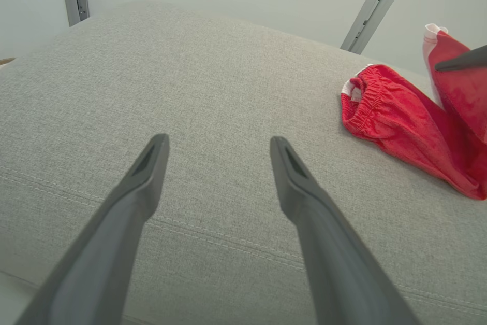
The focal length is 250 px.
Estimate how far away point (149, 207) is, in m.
0.083
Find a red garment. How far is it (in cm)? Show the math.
Position in the image: (466, 142)
Opposite edges: (420, 168), (473, 68)
Span in pixels = √((473 - 420)² + (168 - 68)²) = 113 px
True span ≈ 10.8 cm
Depth = focal length · true span / span in pixels = 250 · 10.8 / 113 = 23.9 cm
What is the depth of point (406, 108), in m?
0.267
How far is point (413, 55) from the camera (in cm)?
82.9
